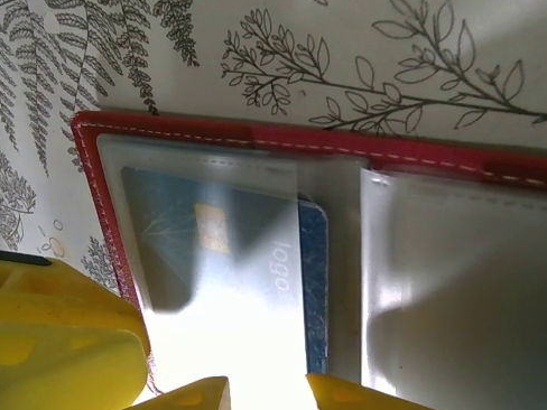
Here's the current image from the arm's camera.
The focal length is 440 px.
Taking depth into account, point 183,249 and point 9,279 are 4.8 cm apart.
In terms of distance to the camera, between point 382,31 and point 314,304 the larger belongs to point 314,304.
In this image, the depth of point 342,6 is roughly 7.1 cm.
